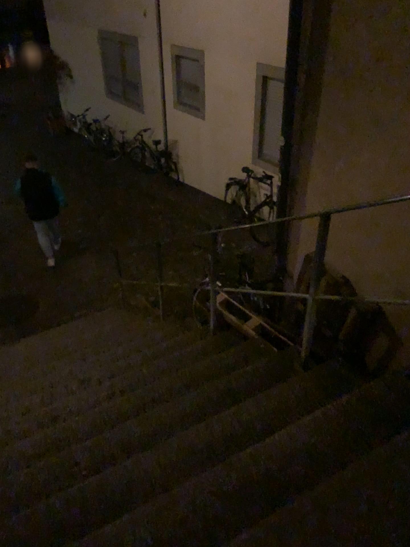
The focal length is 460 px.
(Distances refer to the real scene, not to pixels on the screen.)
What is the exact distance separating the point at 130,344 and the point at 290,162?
79.8 inches

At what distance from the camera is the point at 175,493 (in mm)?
1511

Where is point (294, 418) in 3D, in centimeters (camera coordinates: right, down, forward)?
(38, 63, 191)

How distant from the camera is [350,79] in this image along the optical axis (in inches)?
129

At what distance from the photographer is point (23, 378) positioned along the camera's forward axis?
11.8 feet

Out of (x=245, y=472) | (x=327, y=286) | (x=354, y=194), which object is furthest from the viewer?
(x=327, y=286)

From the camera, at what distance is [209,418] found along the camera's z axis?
204 cm

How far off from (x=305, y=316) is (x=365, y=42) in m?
2.06

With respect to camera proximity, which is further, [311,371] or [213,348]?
[213,348]

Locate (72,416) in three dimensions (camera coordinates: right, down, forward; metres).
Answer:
(-0.75, 0.84, 2.59)

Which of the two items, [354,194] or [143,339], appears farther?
[143,339]

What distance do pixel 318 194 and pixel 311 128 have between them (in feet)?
1.80

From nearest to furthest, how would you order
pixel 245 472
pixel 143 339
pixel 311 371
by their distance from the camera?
pixel 245 472
pixel 311 371
pixel 143 339

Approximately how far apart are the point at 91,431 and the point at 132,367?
2.63 feet

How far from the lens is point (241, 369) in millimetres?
2504

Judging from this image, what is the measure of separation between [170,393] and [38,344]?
2.58m

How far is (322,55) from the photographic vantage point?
3443 mm

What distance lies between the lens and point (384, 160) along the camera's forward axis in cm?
324

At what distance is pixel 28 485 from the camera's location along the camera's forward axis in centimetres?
192

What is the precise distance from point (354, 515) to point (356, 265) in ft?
9.00

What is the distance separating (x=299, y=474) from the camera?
5.02 ft

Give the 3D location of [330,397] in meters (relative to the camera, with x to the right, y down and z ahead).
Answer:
(0.57, 0.58, 2.04)

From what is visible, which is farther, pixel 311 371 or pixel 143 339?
pixel 143 339
